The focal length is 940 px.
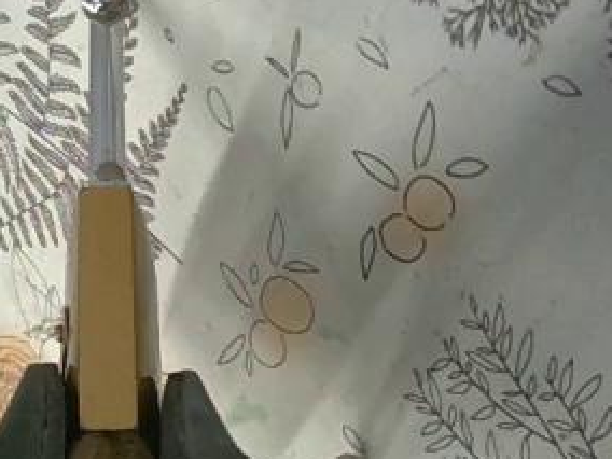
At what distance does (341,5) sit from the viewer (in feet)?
0.56

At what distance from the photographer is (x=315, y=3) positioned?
0.17 m

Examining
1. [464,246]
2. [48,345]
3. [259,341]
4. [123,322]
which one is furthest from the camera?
[48,345]

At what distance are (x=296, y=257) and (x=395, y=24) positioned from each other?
0.153 ft

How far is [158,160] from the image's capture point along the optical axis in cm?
20.0

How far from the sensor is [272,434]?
19.1 centimetres

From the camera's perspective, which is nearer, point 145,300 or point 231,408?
point 145,300

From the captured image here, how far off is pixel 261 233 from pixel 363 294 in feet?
0.08

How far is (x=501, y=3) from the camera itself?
154mm

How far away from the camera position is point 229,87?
186 mm

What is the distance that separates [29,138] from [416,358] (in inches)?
4.41

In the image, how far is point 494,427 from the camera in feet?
0.54

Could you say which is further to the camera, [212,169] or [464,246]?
[212,169]

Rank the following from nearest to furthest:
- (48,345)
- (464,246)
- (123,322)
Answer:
(123,322) → (464,246) → (48,345)

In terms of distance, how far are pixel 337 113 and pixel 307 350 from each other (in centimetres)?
4.6

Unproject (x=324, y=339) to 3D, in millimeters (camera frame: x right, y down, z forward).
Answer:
(3, 21, 181)

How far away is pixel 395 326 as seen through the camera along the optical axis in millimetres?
172

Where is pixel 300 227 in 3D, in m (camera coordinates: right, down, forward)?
(-0.002, 0.000, 0.181)

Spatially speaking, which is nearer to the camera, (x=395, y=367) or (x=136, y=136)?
(x=395, y=367)

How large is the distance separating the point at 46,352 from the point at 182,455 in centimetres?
14.0

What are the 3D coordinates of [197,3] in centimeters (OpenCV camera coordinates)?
(-2.2, -4.5, 18.8)

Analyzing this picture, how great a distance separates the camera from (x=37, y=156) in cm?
22.4
